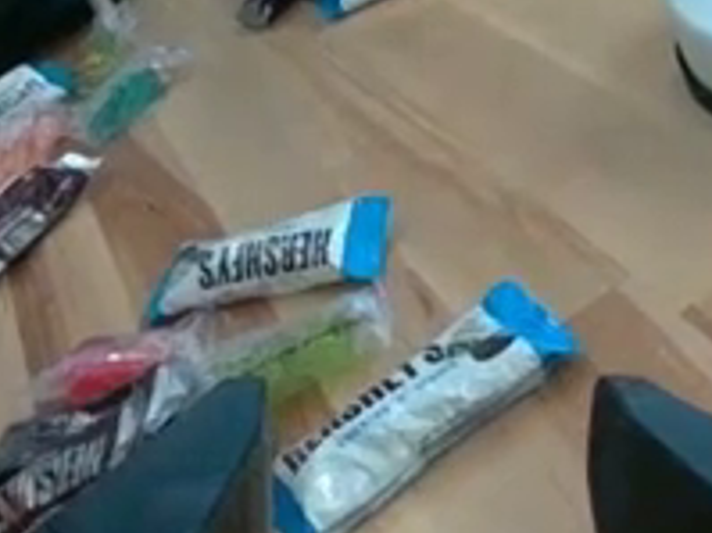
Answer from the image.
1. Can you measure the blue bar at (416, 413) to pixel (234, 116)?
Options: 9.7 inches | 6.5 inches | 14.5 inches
9.7 inches
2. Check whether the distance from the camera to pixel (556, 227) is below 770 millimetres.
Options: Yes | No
Yes
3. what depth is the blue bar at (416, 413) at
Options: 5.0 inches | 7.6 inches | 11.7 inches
11.7 inches
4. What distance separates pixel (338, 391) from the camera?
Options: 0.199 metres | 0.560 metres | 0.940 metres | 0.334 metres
0.334 metres
